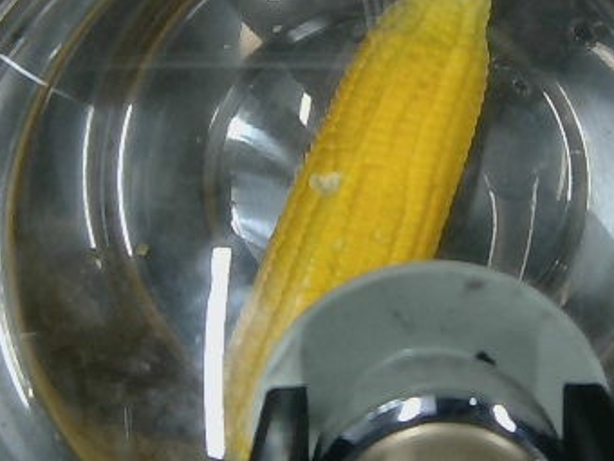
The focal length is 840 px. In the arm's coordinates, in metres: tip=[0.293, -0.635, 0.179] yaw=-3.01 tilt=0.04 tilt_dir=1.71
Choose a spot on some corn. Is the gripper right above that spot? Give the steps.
Corn: pixel (371, 199)
Going straight down, the gripper lands at: (433, 431)
Error right in the image ≈ -0.012 m
Error up in the image ≈ 0.025 m
Image right, in the arm's axes = (cos(yaw), sin(yaw)) = (cos(-3.01), sin(-3.01)) = (-0.991, -0.131)
Image up, in the arm's axes = (-sin(yaw), cos(yaw)) = (0.131, -0.991)
Move = error right * image right + error up * image up = -0.012 * (-0.991, -0.131) + 0.025 * (0.131, -0.991) = (0.015, -0.023) m
Goal = tip + move = (0.293, -0.635) + (0.015, -0.023) = (0.308, -0.658) m
Length of the move = sqrt(0.015^2 + (-0.023)^2) = 0.027 m
Lined up (within 0.02 m)? 0.027 >= 0.02, so no
